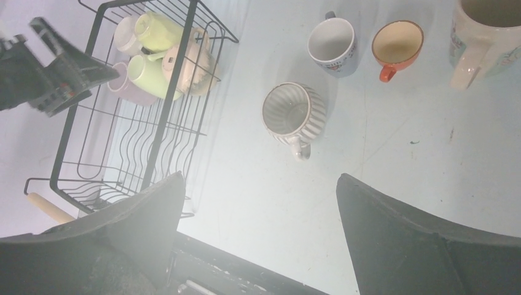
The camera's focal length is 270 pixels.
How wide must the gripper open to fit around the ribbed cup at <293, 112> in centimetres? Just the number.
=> 10.5
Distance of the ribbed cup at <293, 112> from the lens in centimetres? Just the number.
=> 47.8
